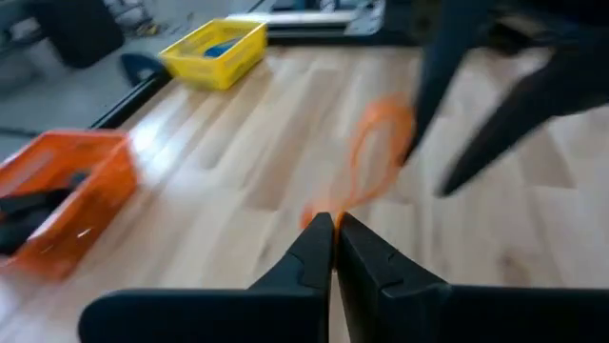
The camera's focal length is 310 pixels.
the spot at pixel (31, 172) distance from lens = 0.317 m
nearer item, the spot at pixel (533, 242) vs the spot at pixel (232, 191) = the spot at pixel (533, 242)
depth of the spot at pixel (151, 23) = 3.645 m
Euclidean distance the spot at pixel (31, 172) to the spot at pixel (232, 191) = 0.210 m
farther one between the spot at pixel (285, 53) and the spot at pixel (344, 254) = the spot at pixel (285, 53)
depth reading for the spot at pixel (389, 71) = 0.464 m
Euclidean the spot at pixel (533, 242)–the spot at pixel (344, 254) = 0.234 m
the spot at pixel (151, 23)–the spot at pixel (389, 71) distance = 4.087 m
